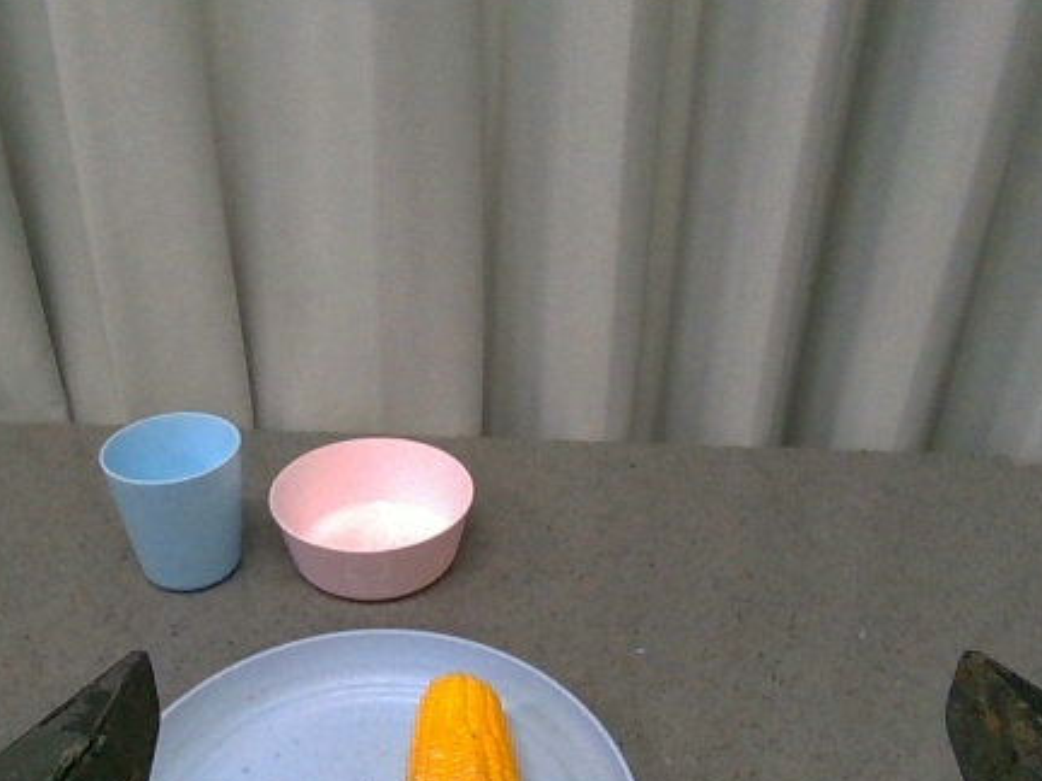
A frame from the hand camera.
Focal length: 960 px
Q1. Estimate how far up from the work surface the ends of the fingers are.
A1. 28 centimeters.

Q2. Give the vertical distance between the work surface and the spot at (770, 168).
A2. 20 centimeters.

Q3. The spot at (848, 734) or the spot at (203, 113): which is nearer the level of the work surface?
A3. The spot at (848, 734).

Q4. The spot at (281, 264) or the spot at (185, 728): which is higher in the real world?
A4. The spot at (281, 264).

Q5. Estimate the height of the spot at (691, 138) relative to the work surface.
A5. 21 centimeters.

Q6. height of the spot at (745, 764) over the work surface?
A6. 0 centimeters.

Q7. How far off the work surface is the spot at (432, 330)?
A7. 8 centimeters.

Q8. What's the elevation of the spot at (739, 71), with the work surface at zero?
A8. 25 centimeters.

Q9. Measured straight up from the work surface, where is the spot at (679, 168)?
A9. 19 centimeters.

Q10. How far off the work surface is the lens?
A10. 35 centimeters.

